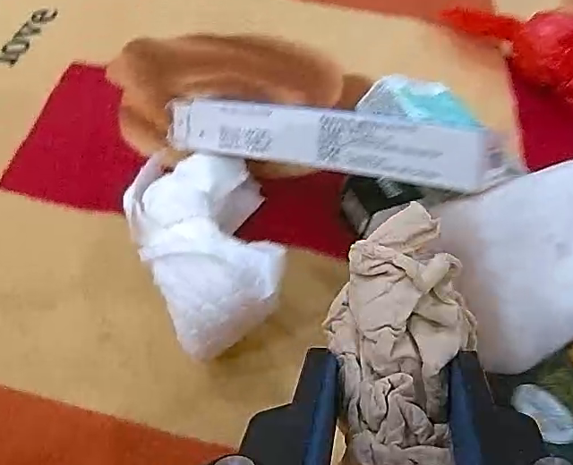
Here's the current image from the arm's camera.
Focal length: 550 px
Q: Tell me the distance from the viewpoint to the point at column 229, row 245.
A: Approx. 16.6 cm.
Q: Tell me the distance from the viewpoint to the point at column 526, row 83.
A: Approx. 29.7 cm.
Q: Tell me the distance from the viewpoint to the point at column 554, row 189.
A: Approx. 16.5 cm.
Q: Tell me the distance from the viewpoint to the point at column 442, row 35.
A: Approx. 31.4 cm.
Q: Tell me the distance from the viewpoint to the point at column 294, row 112.
A: Approx. 18.2 cm.
Q: Tell me the distance from the viewpoint to the point at column 73, row 100.
A: Approx. 25.2 cm.
Q: Estimate how far the point at column 205, row 455 lies from the point at column 554, row 189 in the physical scene.
A: Approx. 14.2 cm.
